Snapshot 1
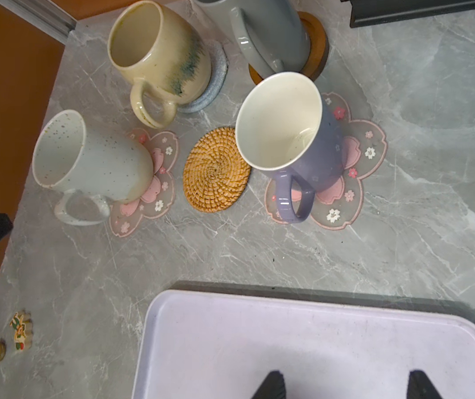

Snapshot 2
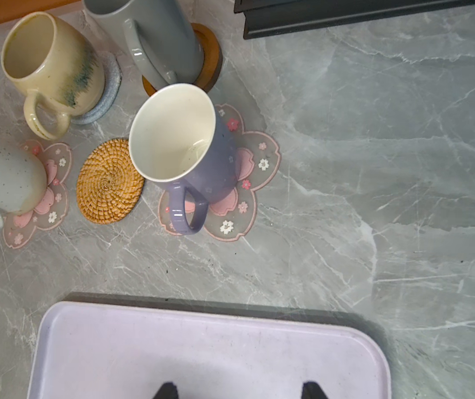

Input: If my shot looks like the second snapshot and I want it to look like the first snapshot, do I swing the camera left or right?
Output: Left
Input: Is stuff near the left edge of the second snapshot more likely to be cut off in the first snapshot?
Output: No
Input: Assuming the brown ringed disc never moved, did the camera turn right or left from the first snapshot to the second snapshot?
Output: Right
